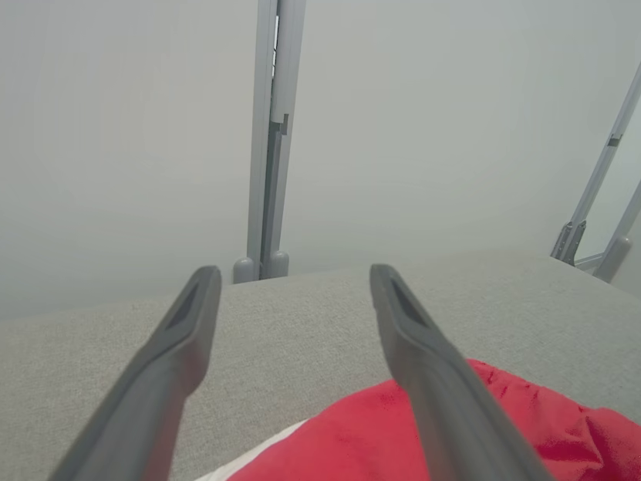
How far is the garment at <561, 429> from the point at <369, 110>?
A) 1832 mm B) 615 mm C) 3164 mm D) 1061 mm
Answer:
B
Which is at a greater distance from the camera, the point at <401, 327> or the garment at <561, 429>?
A) the point at <401, 327> B) the garment at <561, 429>
Answer:
B
The point at <525, 145> closer than 600 mm to the lens?
A) Yes B) No
Answer:
B
is the point at <588, 58> more distant from the lens than the point at <247, 288>
A) No B) Yes
Answer:
B
Find the depth of the point at <369, 110>.
A) 1078 mm B) 704 mm
Answer:
B
